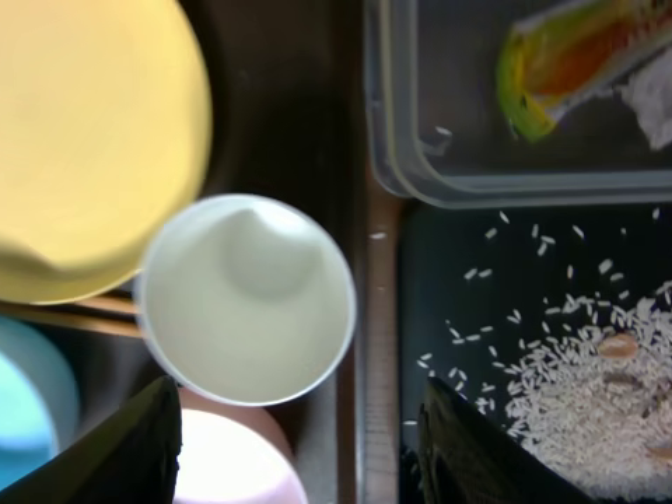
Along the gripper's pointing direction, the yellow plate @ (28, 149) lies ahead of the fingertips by 16.1 cm.
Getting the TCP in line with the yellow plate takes 13.9 cm left and 2.2 cm up.
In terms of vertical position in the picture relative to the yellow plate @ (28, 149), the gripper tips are further down.
